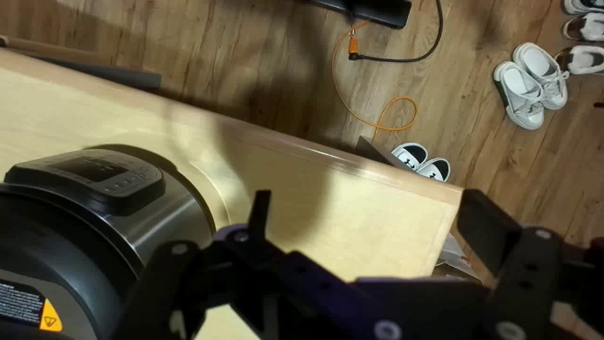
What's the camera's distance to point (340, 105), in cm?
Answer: about 125.5 cm
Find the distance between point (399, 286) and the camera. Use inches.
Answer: about 3.7 in
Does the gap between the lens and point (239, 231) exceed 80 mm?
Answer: yep
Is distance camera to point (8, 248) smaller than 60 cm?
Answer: yep
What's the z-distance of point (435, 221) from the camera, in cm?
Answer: about 53.0 cm
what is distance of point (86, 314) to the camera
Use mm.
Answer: about 288 mm
